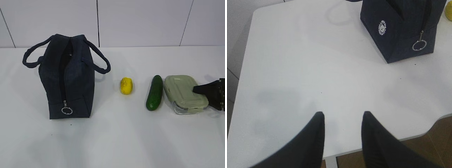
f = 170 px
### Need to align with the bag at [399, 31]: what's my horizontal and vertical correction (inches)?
right 4.9 in, up 1.4 in

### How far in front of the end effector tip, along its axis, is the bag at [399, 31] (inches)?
11.4 in

